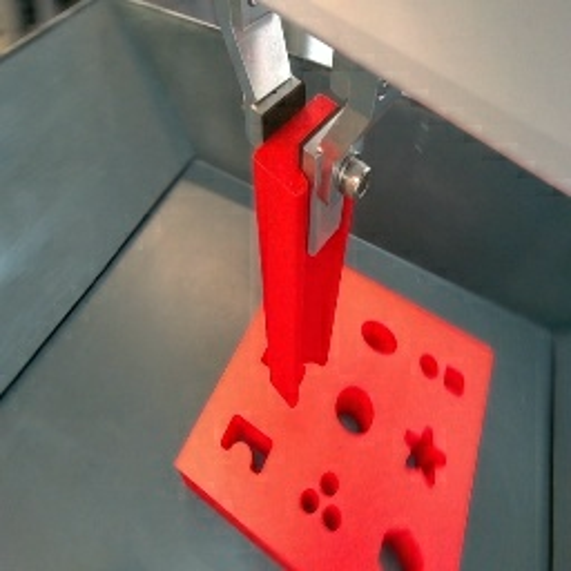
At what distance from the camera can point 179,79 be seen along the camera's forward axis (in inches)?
19.92

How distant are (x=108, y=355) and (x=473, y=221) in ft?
1.457

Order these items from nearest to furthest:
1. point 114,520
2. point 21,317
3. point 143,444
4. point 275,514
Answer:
1. point 275,514
2. point 114,520
3. point 143,444
4. point 21,317

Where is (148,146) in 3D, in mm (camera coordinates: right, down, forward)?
(-191, -152, 505)

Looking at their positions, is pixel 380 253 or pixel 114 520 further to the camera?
pixel 380 253

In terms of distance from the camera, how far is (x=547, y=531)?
32.6cm

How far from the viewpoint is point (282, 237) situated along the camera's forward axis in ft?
0.452

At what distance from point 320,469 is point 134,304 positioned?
271 mm

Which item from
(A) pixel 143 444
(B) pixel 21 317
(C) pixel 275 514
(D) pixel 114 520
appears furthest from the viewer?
(B) pixel 21 317

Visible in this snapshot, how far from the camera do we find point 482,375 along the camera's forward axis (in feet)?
1.125

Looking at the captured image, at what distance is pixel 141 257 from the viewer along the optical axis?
464mm

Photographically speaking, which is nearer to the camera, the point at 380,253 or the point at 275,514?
the point at 275,514

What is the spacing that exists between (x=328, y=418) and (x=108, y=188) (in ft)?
1.185

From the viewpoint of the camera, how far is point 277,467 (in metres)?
0.300

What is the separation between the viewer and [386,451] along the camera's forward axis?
30.8 cm

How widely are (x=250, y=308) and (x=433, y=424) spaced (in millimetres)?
224

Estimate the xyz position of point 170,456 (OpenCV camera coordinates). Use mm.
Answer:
(-110, 130, 350)

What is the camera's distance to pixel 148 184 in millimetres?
499

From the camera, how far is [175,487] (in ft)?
1.105

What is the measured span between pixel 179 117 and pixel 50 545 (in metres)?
0.437

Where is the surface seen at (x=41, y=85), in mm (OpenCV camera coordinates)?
(-289, -182, 419)

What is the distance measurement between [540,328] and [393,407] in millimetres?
244

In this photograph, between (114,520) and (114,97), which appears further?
(114,97)
